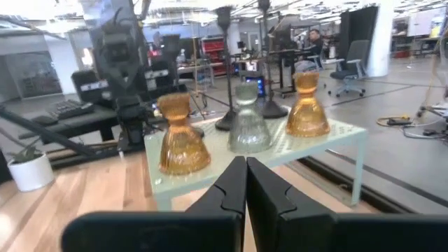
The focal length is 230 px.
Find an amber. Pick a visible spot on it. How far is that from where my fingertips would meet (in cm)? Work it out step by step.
Where the fingertips would meet: pixel (246, 166), depth ≈ 10.9 cm
Amber: pixel (184, 153), depth ≈ 28.1 cm
Forward = object depth - fingertip depth = 28.1 - 10.9 = 17.2 cm
Right of the fingertips ≈ -5.9 cm
Down from the fingertips ≈ 1.3 cm
Straight-line distance = sqrt(forward^2 + right^2 + down^2) = sqrt(17.2^2 + (-5.9)^2 + 1.3^2) = 18.2 cm
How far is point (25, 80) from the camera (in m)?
4.002
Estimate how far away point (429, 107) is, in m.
2.968
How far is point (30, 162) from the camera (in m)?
0.546
